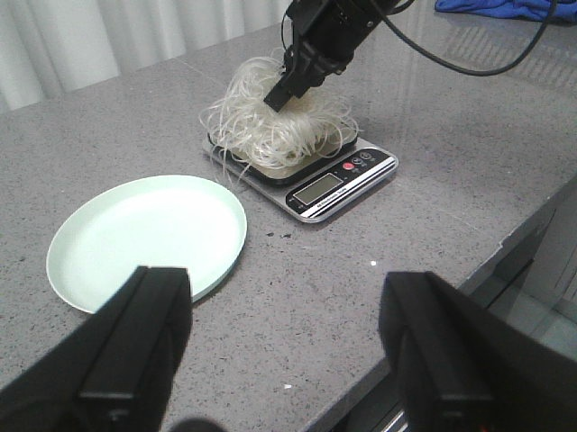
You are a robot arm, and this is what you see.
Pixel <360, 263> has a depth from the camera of 0.406 meters.
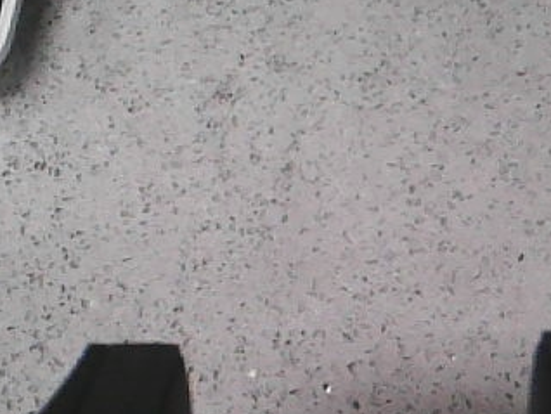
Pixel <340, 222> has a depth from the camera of 0.282 meters.
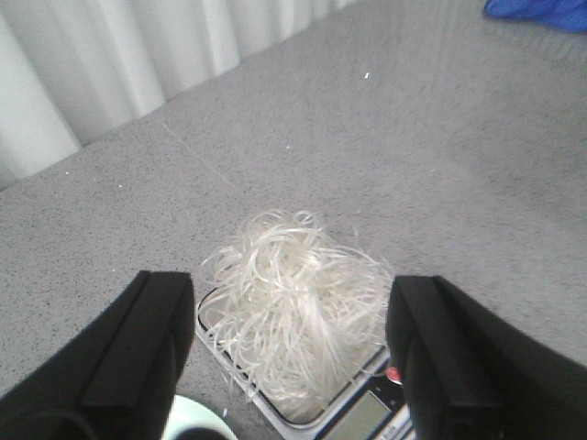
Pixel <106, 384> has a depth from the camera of 0.074 meters.
